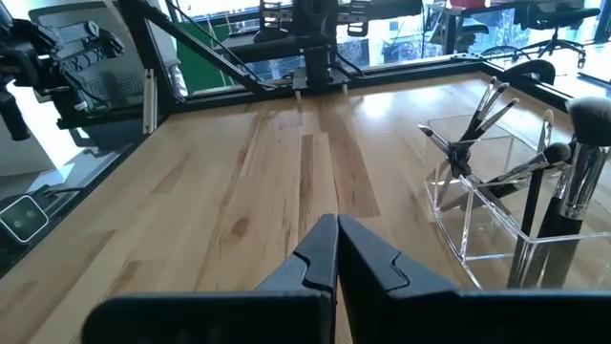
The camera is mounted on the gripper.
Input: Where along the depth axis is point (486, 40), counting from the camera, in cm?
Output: The range from the camera to point (486, 40) is 304.9 centimetres.
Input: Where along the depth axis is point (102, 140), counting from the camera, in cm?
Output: The range from the camera to point (102, 140) is 64.4 centimetres.
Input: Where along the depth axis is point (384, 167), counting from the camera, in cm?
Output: The range from the camera to point (384, 167) is 41.1 centimetres.
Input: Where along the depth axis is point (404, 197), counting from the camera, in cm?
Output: The range from the camera to point (404, 197) is 35.2 centimetres.
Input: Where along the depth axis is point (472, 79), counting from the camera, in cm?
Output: The range from the camera to point (472, 79) is 66.2 centimetres.
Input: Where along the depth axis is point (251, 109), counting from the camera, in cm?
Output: The range from the camera to point (251, 109) is 68.6 centimetres.
